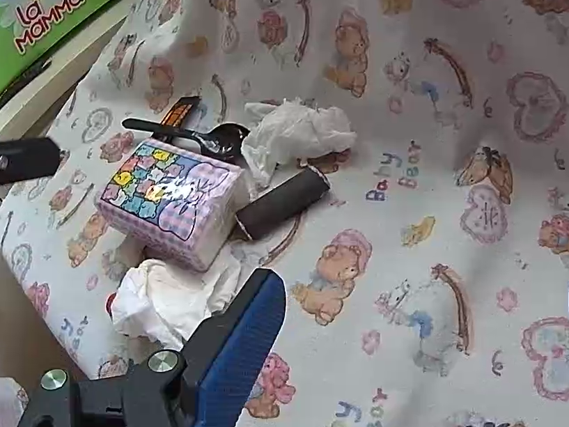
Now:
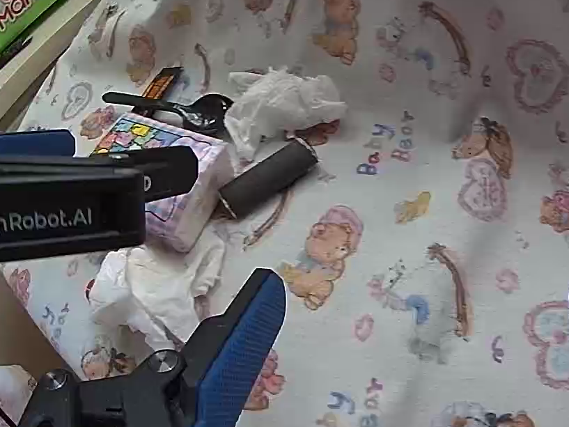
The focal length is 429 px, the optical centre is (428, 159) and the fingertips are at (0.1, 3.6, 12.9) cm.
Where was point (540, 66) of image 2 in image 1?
[539, 97]
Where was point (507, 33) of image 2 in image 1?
[507, 66]
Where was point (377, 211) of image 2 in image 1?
[385, 234]
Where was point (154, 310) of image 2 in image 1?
[172, 323]
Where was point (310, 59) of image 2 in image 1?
[322, 91]
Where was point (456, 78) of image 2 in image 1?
[459, 109]
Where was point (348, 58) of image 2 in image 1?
[358, 91]
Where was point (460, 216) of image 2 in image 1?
[462, 239]
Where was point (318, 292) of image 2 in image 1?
[329, 309]
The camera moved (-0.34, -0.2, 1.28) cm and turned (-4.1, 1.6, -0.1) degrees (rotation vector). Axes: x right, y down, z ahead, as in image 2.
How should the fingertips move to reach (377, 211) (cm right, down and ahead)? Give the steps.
Same point in image 1: (385, 234)
Lens distortion: small
With the camera's turn undone = (385, 234) rotated by (4.1, -1.6, 0.1) degrees = (373, 203)
Disparity in y = 203 - 211 = -8 px, too small to triangulate
Depth by eye ≈ 19.2 cm
Right of the camera = (x - centre x) · depth / focal length = (377 - 428) · 19.2 / 429 = -2.3 cm
Down from the camera = (y - centre y) · depth / focal length = (211 - 159) · 19.2 / 429 = 2.3 cm
Offset = (right, down, depth) - fingertips = (-2.3, 2.3, 19.2) - (0.1, 3.6, 12.9) = (-2.4, -1.3, 6.3) cm
Between the fingers? no
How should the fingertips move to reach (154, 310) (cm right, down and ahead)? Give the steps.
Same point in image 1: (172, 323)
Lens distortion: significant, but it mostly cancels in the depth
With the camera's turn undone = (172, 323) rotated by (4.1, -1.6, 0.1) degrees = (162, 291)
Disparity in y = 291 - 310 = -19 px
Pixels from centre = 291 - 159 = 132 px
Depth = (focal length · move down - pixels from centre · move ahead) / disparity = (429 · (-0.2) - 132 · 1.28) / (-19) = (-85.8 - 168.96) / (-19) = -254.76 / (-19) = 13.4 cm
Right of the camera ≈ -10.6 cm
Down from the camera ≈ 5.9 cm
Offset = (right, down, depth) - fingertips = (-10.6, 5.9, 13.4) - (0.1, 3.6, 12.9) = (-10.7, 2.3, 0.5) cm
Between the fingers? no
